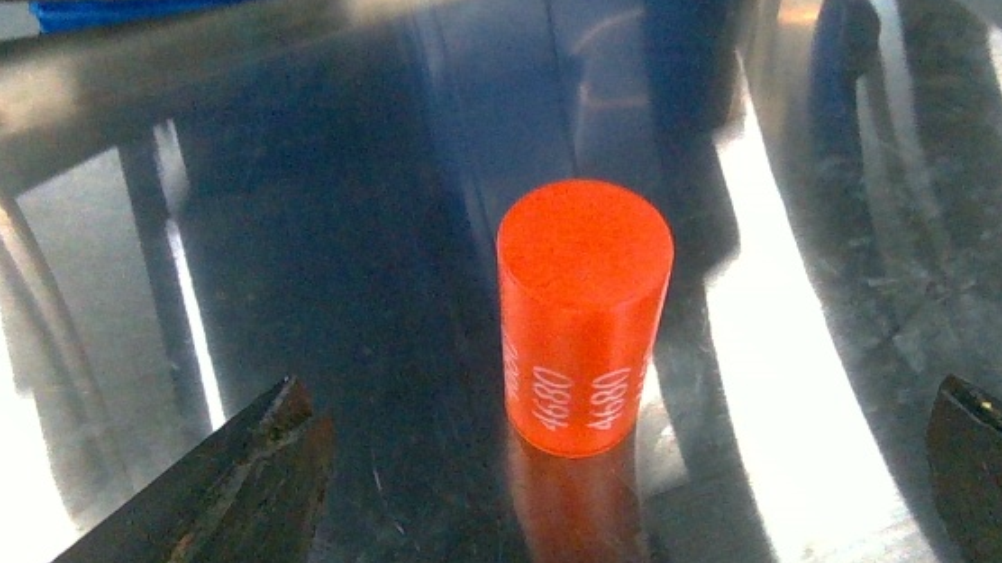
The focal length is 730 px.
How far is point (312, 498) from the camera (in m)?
0.095
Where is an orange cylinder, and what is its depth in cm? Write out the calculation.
Position in the image: (584, 246)
Edge pixels: (501, 318), (658, 318)
Size in the image = 658 - 501 = 157 px
Actual size ≈ 4.4 cm
Distance from the camera = focal length * actual size / size in the image = 730 * 4.4 / 157 = 20.5 cm
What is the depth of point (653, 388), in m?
0.266
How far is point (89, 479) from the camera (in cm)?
23.8
